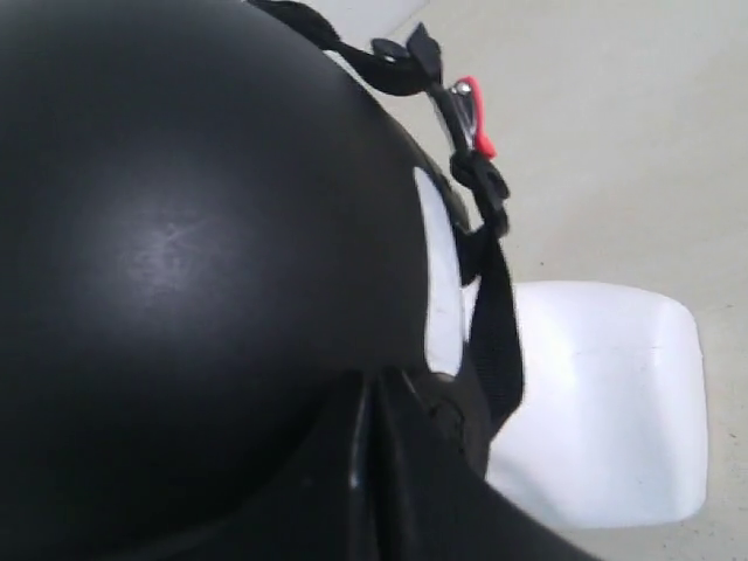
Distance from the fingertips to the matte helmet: 4.2 centimeters.
